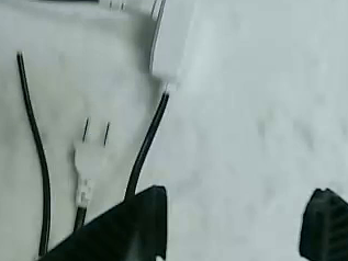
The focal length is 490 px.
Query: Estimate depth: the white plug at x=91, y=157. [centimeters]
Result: 29 centimeters.
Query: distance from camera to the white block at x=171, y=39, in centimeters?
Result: 30 centimeters.
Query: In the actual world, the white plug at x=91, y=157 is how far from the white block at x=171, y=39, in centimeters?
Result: 8 centimeters.
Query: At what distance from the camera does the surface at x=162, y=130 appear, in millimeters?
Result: 298 millimeters.
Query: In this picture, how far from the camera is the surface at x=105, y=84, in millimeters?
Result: 304 millimeters.
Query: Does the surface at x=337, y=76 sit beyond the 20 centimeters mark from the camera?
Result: Yes.
